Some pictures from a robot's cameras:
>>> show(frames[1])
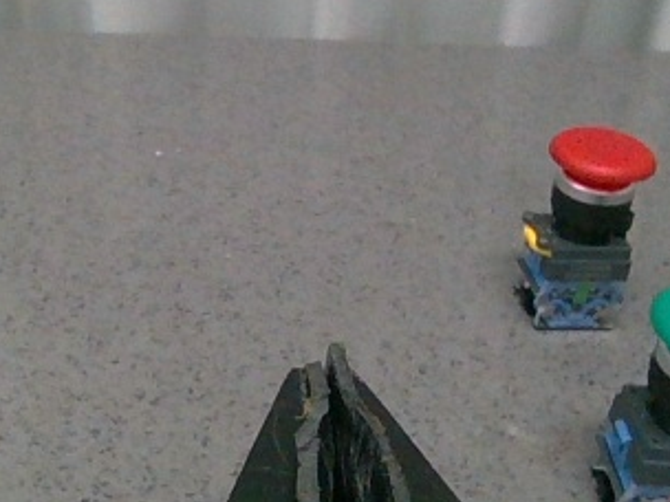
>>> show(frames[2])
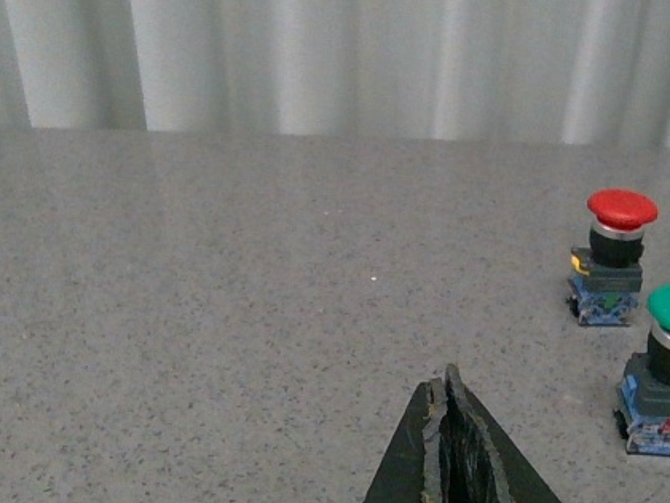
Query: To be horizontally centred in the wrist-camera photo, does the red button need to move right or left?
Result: left
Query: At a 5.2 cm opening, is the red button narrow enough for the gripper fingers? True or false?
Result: true
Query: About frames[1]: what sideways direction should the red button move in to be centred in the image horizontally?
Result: left
